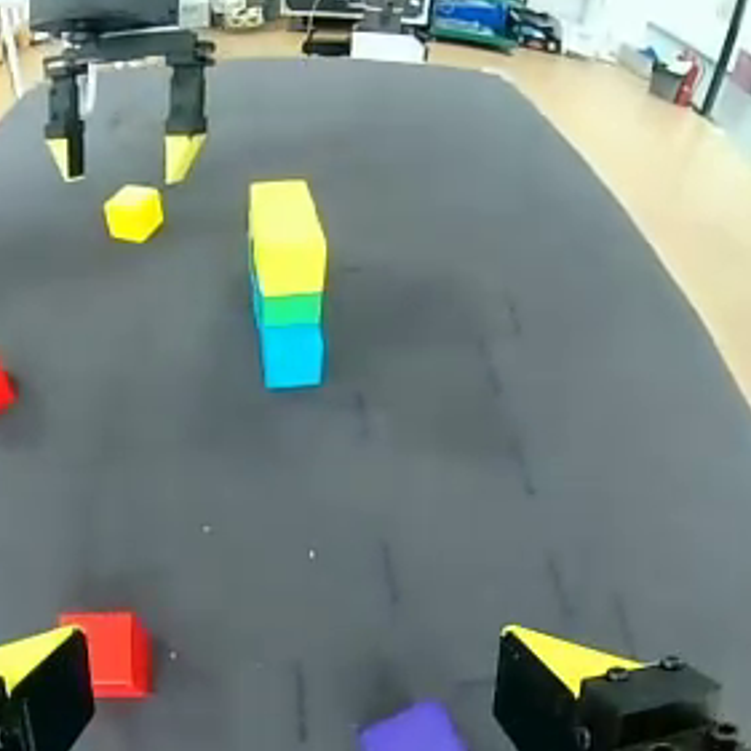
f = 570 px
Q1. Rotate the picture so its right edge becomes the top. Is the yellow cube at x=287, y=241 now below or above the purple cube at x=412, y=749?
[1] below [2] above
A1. 1

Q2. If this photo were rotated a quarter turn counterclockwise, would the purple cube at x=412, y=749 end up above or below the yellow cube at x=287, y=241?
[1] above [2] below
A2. 1

